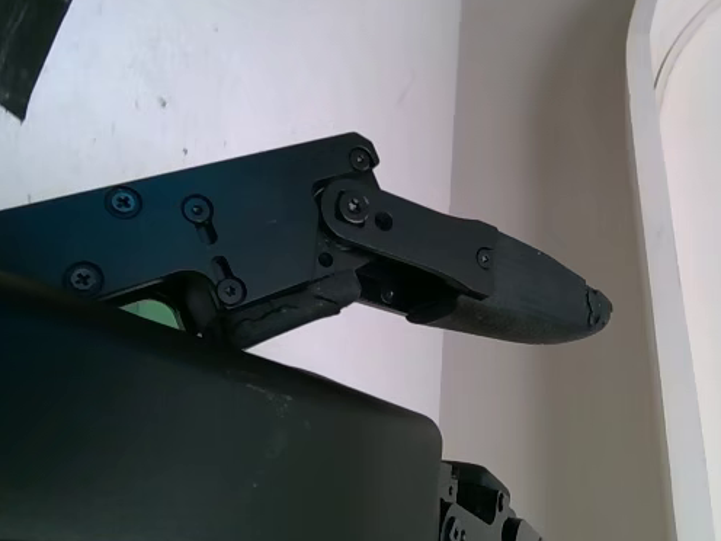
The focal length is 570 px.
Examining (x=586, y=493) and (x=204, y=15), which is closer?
(x=204, y=15)

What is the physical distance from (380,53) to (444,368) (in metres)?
0.414

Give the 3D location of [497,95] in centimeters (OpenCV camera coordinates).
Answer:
(24.6, -31.3, 101.3)

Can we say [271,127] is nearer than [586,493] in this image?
Yes

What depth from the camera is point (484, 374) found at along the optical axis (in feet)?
2.544

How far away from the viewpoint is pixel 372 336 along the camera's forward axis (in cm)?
52.7

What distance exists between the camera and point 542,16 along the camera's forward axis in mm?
1065

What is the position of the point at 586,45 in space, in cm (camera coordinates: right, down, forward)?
(41.3, -41.1, 102.5)

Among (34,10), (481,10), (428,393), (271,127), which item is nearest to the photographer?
(34,10)

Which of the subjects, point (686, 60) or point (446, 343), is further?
point (686, 60)

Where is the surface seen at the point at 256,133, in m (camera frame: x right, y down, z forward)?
(-0.066, -0.087, 0.368)

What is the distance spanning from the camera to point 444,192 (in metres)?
0.825

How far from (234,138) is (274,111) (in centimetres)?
5.7

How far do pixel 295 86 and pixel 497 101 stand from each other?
2.209 ft

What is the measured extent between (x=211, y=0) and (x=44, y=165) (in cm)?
16.0

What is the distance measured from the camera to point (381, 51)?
0.611m

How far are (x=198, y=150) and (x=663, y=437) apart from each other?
537 mm

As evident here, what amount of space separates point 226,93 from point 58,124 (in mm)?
123

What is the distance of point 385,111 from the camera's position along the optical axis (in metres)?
0.608

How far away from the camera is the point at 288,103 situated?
0.411 m

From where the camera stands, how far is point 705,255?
2.706 feet

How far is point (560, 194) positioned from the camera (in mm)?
912

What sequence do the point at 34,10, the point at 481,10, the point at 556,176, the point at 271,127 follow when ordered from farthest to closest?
the point at 481,10, the point at 556,176, the point at 271,127, the point at 34,10
